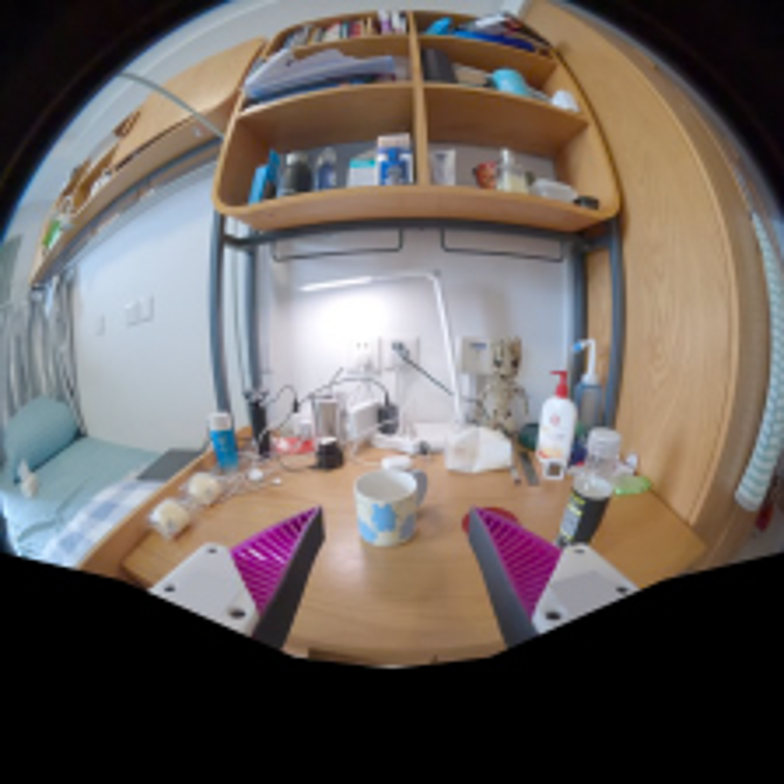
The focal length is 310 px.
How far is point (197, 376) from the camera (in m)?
0.821
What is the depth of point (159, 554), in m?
0.294
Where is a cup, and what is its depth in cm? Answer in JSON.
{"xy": [386, 502], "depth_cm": 35.6}
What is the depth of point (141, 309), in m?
0.774
